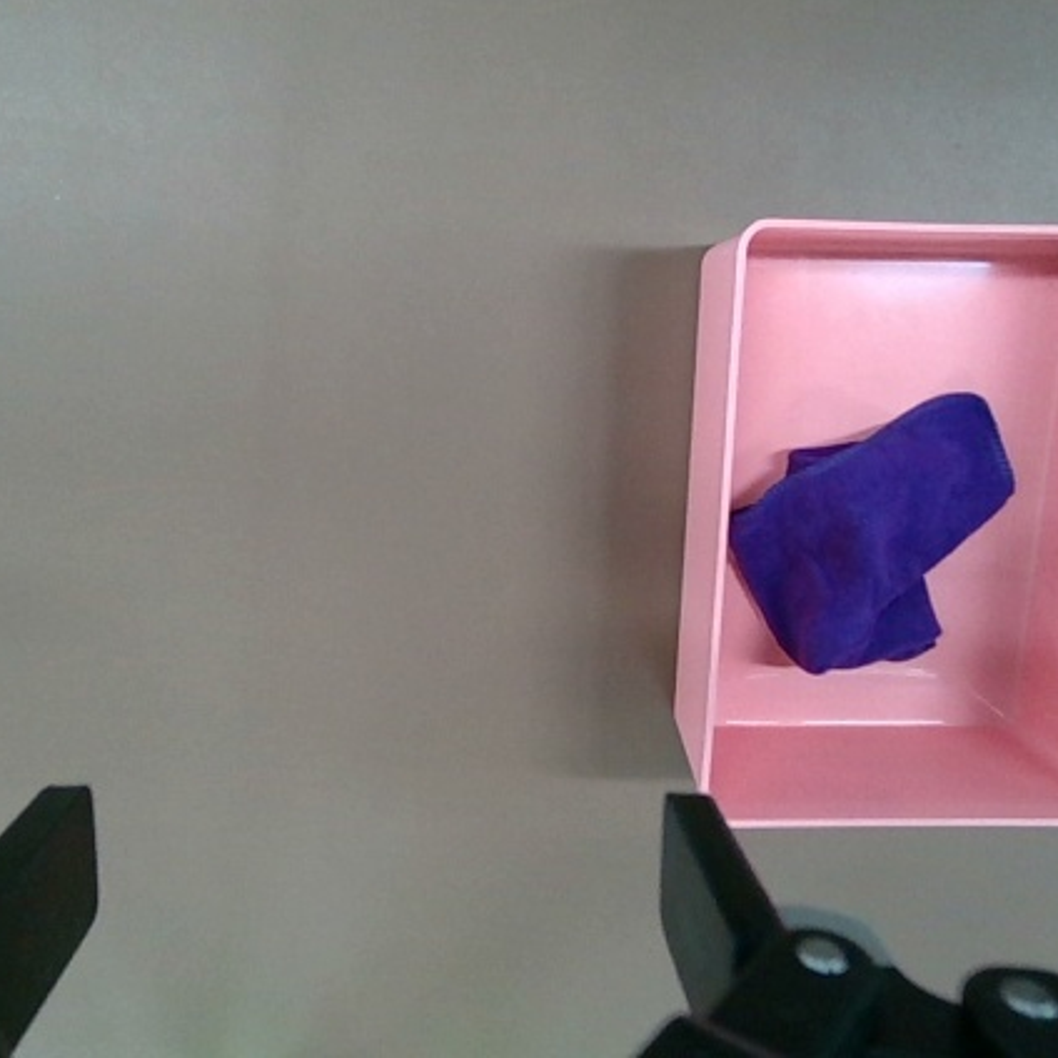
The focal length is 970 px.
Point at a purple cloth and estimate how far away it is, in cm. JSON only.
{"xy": [837, 545], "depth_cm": 56.6}
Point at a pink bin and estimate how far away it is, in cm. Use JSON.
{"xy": [837, 323], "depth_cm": 57.2}
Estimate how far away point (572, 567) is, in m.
0.599
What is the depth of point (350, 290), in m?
0.561
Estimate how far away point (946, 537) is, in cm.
57.5
